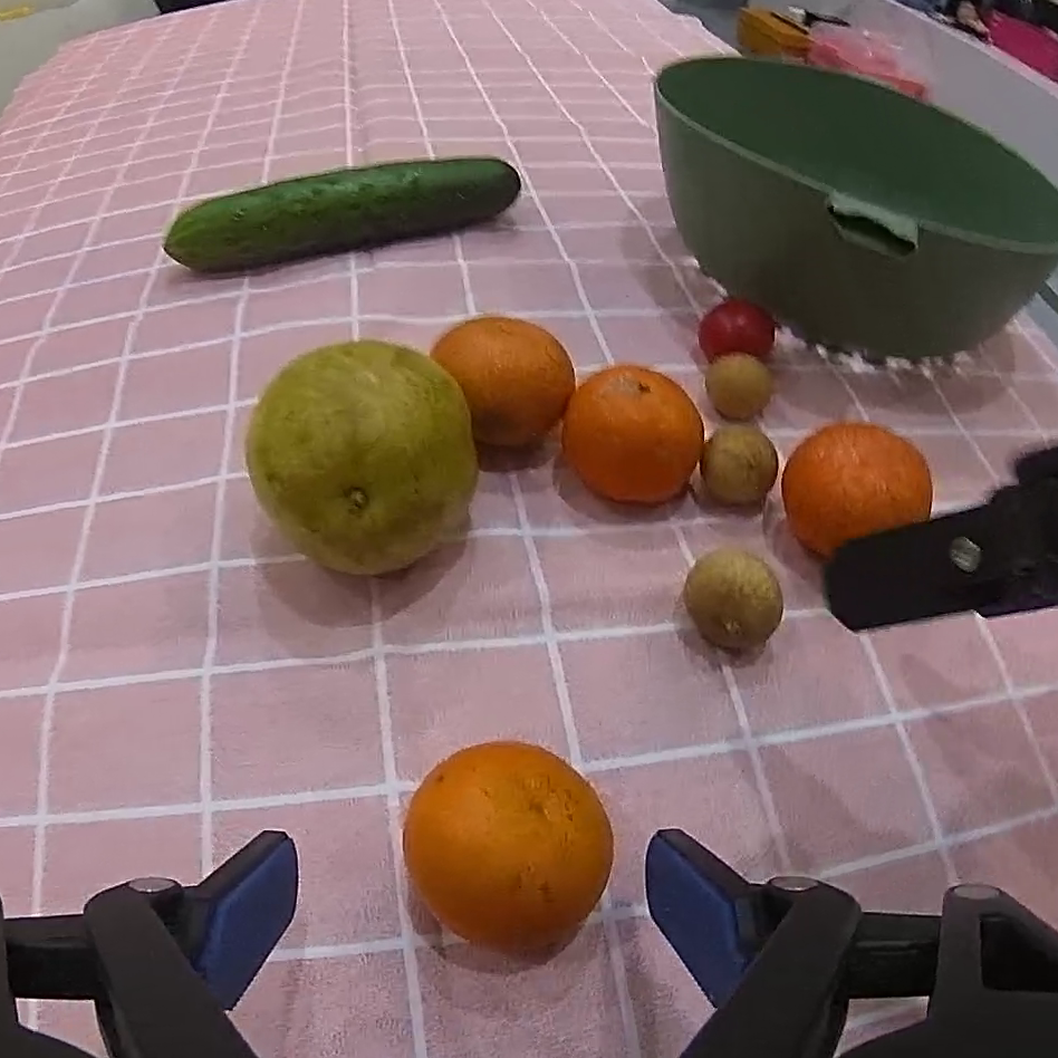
From the look of it, the cucumber near x=344, y=212 is 32.2 centimetres from the camera.
The real width of the lone orange near x=508, y=845 is roughly 4.6 centimetres.
From the viewpoint of this photo, the lone orange near x=508, y=845 is 16.5 centimetres away.
Checking the green colander bowl near x=801, y=229 against the big yellow-green citrus near x=363, y=458, the farther from the camera turns out to be the green colander bowl.
